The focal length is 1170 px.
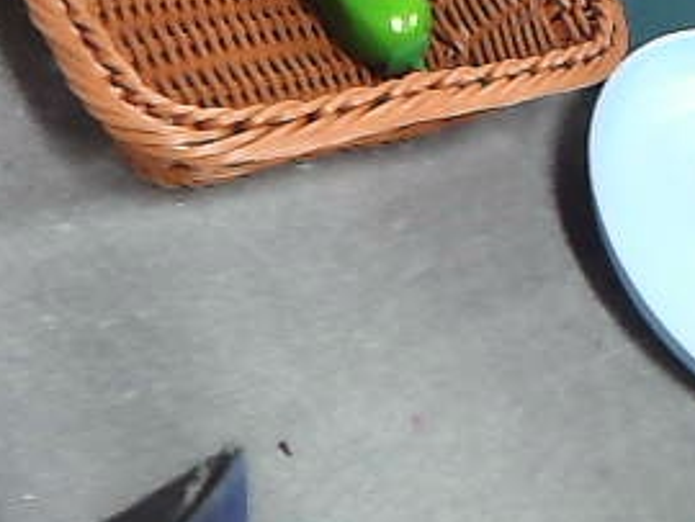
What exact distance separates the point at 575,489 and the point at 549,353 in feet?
0.161

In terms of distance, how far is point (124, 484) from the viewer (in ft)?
1.089

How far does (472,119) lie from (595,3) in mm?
66

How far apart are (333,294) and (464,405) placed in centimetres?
5.6

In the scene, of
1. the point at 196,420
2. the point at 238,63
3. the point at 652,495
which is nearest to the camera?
the point at 196,420

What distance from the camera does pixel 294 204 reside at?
398mm

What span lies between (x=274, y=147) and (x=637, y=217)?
0.563 ft

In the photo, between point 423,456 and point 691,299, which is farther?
point 691,299

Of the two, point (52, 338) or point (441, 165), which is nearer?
point (52, 338)

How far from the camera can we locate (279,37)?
423 millimetres

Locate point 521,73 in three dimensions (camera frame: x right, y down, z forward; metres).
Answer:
(0.056, -0.061, 0.373)

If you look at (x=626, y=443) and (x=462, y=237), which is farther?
(x=462, y=237)

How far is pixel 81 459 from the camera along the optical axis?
1.090ft

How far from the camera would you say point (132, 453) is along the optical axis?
0.337 m

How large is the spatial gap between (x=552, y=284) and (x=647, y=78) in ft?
0.355

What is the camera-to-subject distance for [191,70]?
40.1cm

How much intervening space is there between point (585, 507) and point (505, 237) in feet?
0.337

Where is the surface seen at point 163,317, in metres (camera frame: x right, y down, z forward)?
(-0.054, 0.017, 0.362)

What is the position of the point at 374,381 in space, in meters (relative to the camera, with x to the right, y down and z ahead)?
(0.009, 0.038, 0.371)

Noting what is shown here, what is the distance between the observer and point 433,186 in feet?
1.377

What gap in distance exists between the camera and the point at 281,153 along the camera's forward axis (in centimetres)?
33.2

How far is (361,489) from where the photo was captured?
1.147 ft

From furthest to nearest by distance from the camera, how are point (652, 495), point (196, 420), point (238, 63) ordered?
1. point (238, 63)
2. point (652, 495)
3. point (196, 420)
